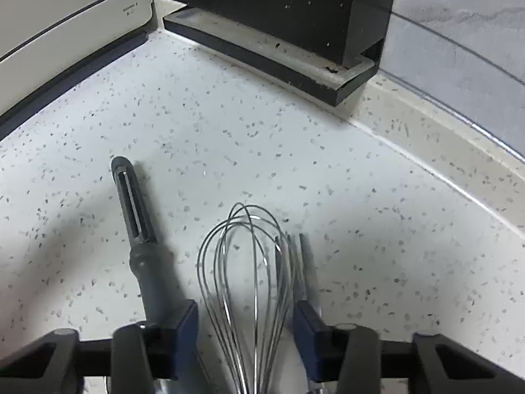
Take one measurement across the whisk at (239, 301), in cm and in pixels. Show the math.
True span ≈ 4.5 cm
Endpoints: (205, 306), (292, 294)
Apparent span = √((292 − 205)² + (306 − 294)²) = 88 px
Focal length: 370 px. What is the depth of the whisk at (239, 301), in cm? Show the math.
Depth = focal length × true span / apparent span = 370 × 4.5 / 88 = 18.9 cm
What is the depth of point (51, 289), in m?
0.20
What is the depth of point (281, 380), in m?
0.17
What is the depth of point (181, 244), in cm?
20.9
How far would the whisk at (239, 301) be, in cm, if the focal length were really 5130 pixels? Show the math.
Depth = focal length × true span / apparent span = 5130 × 4.5 / 88 = 262.3 cm
